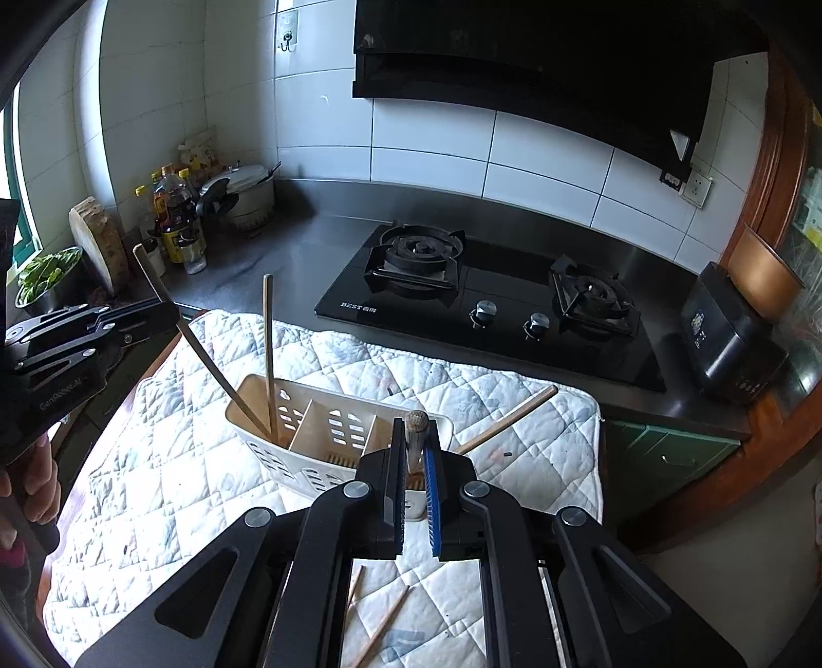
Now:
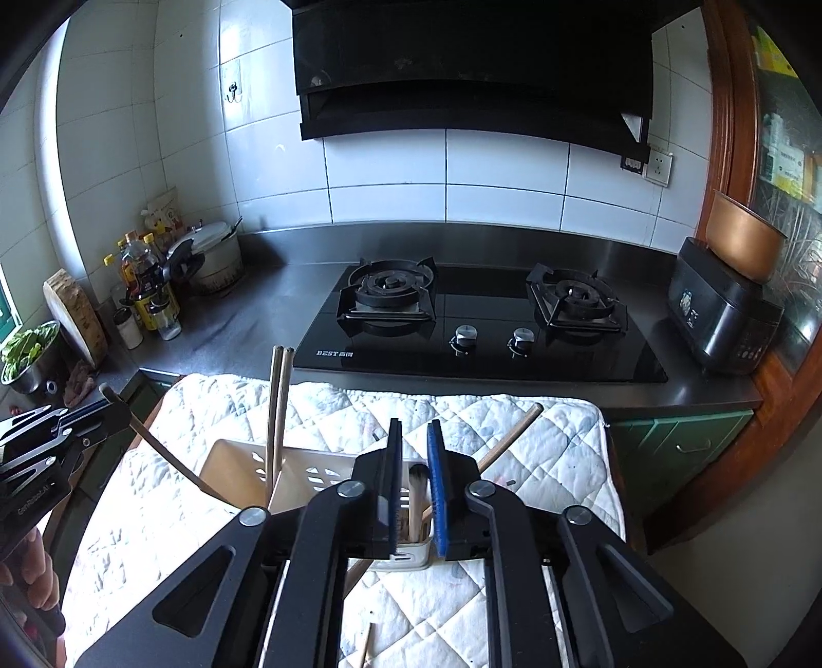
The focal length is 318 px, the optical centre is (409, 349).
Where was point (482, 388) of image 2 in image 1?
[494, 362]
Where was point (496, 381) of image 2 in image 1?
[507, 358]
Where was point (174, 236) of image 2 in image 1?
[209, 174]
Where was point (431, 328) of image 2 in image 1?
[453, 297]
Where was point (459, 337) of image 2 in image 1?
[479, 310]
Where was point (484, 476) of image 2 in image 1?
[485, 443]
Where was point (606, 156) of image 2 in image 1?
[647, 167]
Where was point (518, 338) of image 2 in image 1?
[533, 322]
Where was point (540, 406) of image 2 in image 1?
[552, 384]
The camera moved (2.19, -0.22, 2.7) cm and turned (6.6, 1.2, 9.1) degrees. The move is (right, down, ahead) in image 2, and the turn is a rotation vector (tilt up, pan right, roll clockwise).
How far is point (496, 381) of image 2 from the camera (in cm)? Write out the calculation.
Match in image 1: (507, 358)
Lens distortion: small
Corrected for the turn = (507, 358) rotated by (-6.6, -1.2, -9.1) degrees = (504, 379)
Shift in x = 504 - 496 = 8 px, too small to triangulate
Estimated depth ≈ 52.4 cm
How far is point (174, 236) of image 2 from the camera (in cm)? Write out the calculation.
Match in image 1: (209, 174)
Lens distortion: too large to triangulate
Estimated depth ≈ 81.7 cm
